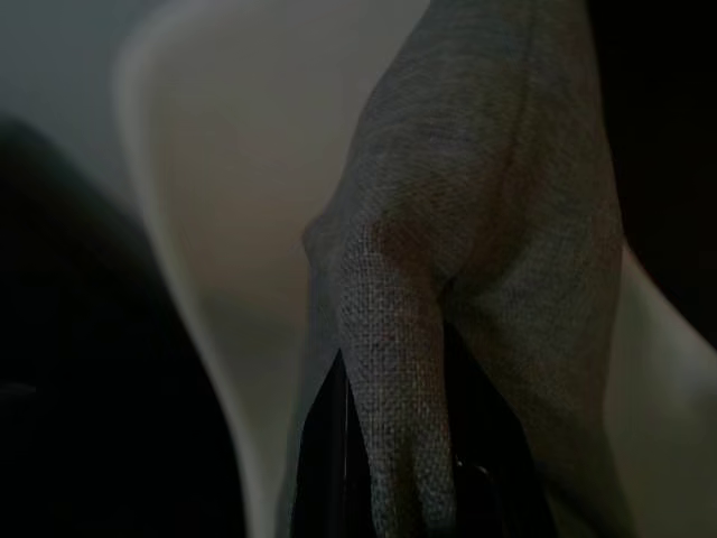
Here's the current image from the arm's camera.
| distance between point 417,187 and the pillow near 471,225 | 15 mm |
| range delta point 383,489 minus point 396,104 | -50 mm |
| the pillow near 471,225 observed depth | 98 mm |
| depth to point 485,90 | 108 mm |
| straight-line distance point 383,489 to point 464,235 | 54 mm |
